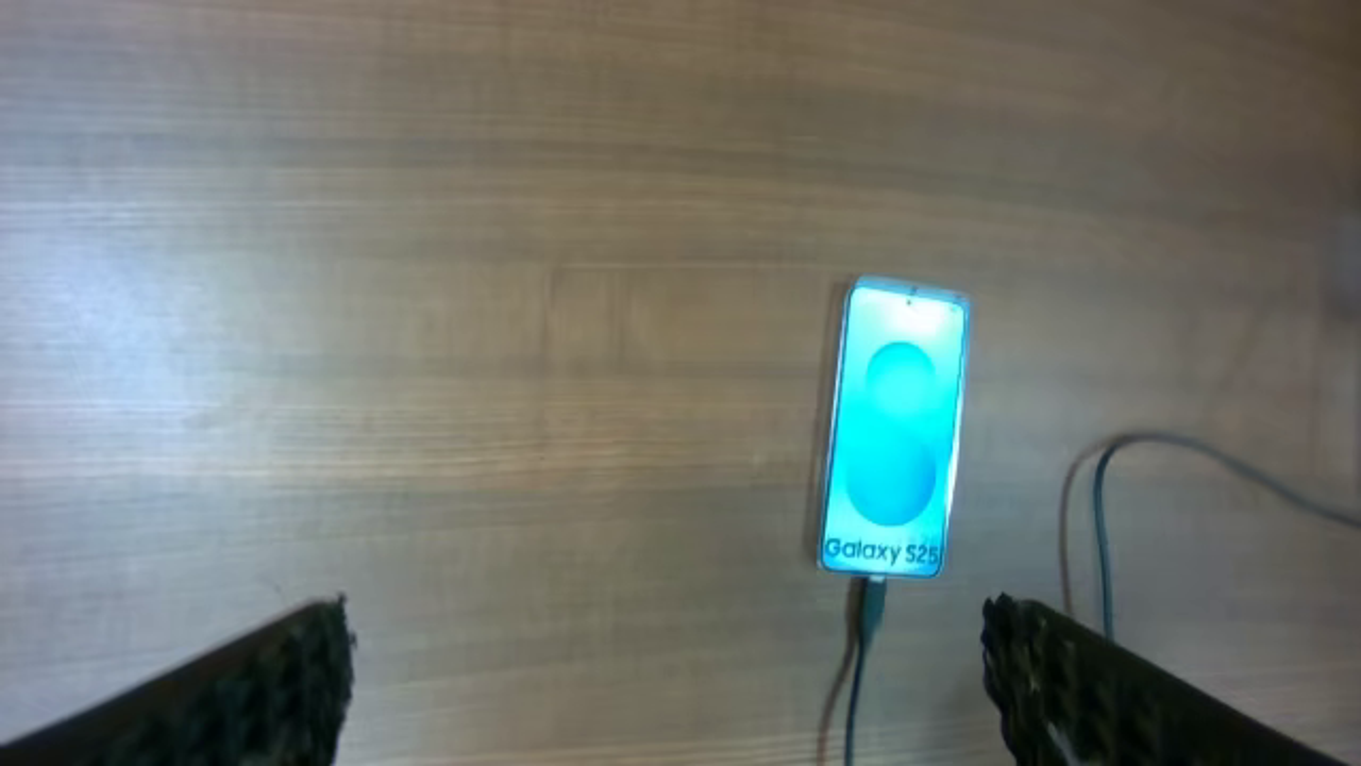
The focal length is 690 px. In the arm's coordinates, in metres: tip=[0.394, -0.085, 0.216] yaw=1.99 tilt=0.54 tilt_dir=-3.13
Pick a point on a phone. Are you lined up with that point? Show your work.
Phone: pixel (904, 320)
Where the gripper would land: (564, 475)
Error right in the image ≈ 0.171 m
Error up in the image ≈ 0.078 m
Image right, in the arm's axes = (cos(yaw), sin(yaw)) = (cos(1.99), sin(1.99)) = (-0.407, 0.913)
Image up, in the arm's axes = (-sin(yaw), cos(yaw)) = (-0.913, -0.407)
Move = error right · image right + error up · image up = 0.171 · (-0.407, 0.913) + 0.078 · (-0.913, -0.407) = (-0.141, 0.124) m
New position = tip + move = (0.394, -0.085) + (-0.141, 0.124) = (0.253, 0.039) m
Length of the move = √((-0.141)² + 0.124²) = 0.188 m
Lined up (within 0.02 m)? 0.188 ≥ 0.02, so no
